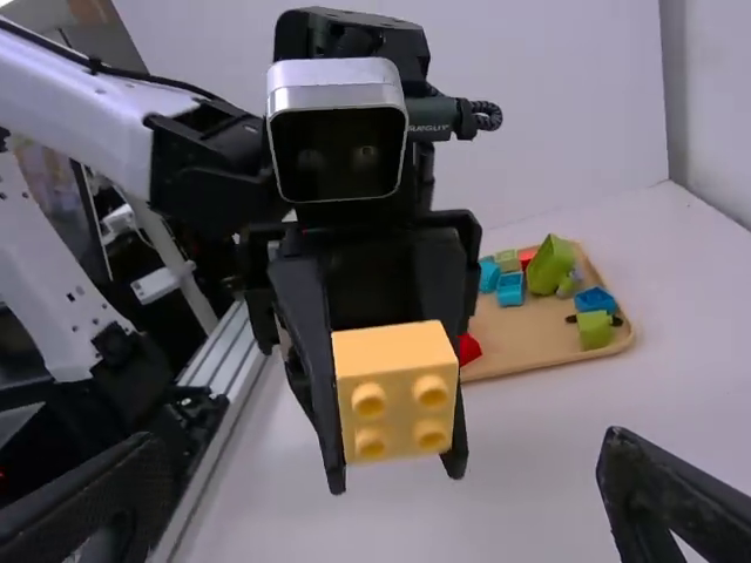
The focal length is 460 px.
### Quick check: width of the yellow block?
About 31 millimeters.

